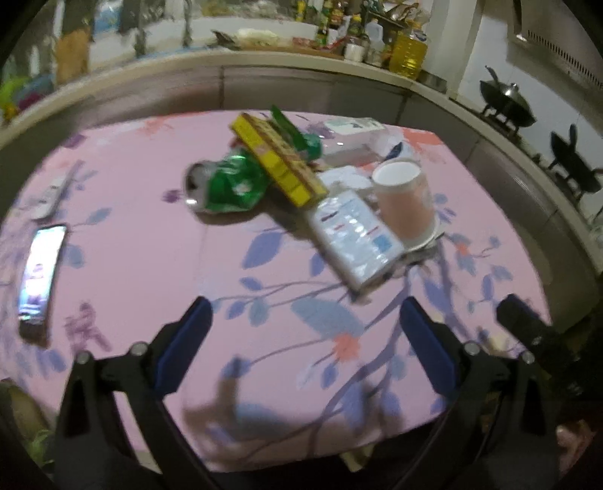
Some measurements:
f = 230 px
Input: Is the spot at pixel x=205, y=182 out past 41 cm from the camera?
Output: No.
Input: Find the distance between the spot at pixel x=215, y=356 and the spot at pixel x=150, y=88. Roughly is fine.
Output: Roughly 65 cm in a straight line.
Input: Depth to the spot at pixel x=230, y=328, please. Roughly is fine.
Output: Its depth is about 17 cm.
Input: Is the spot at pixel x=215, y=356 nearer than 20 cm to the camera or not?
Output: Yes.
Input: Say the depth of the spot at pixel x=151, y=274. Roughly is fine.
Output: Looks like 19 cm.
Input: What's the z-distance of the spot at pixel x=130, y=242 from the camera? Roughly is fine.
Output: It's roughly 20 cm from the lens.
